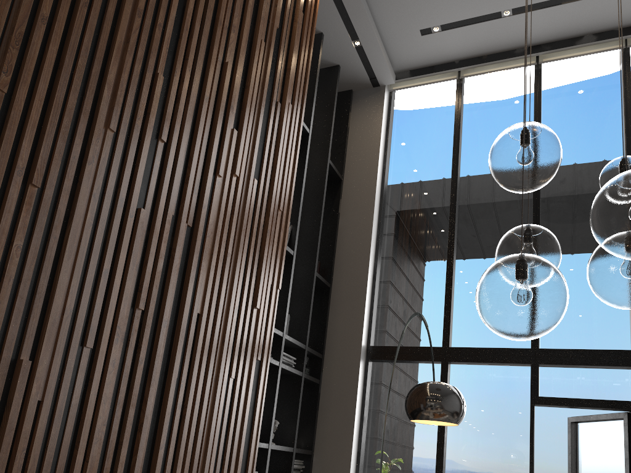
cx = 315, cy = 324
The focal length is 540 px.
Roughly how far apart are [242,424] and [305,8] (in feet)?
12.9

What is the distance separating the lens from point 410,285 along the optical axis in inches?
237

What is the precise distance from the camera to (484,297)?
1443 mm

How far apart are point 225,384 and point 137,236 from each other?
129 cm

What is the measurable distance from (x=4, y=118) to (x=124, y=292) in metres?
1.00

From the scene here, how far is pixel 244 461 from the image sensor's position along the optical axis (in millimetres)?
4142

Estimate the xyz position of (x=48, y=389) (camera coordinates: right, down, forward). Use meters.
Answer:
(-1.26, 0.31, 2.54)

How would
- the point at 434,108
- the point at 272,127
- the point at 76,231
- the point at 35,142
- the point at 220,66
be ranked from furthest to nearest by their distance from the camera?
the point at 434,108 > the point at 272,127 > the point at 220,66 > the point at 76,231 > the point at 35,142

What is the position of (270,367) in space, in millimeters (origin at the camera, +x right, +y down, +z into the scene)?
(-414, 405, 4998)

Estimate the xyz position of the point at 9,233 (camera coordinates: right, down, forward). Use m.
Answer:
(-1.35, -0.40, 2.38)

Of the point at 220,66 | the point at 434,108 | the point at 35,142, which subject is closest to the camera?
the point at 35,142

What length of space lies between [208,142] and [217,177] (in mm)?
239

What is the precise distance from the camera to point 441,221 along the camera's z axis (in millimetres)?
6088

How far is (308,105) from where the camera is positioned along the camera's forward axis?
5679mm

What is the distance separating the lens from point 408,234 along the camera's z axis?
6.21m

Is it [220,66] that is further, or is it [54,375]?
[220,66]

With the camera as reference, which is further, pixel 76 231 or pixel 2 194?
pixel 76 231

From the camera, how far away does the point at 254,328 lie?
14.0 feet

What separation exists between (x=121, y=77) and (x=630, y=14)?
527cm

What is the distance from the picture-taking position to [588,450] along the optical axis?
531cm

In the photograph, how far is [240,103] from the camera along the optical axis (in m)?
4.09

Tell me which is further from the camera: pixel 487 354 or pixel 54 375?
pixel 487 354

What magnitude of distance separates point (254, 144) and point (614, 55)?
428 cm
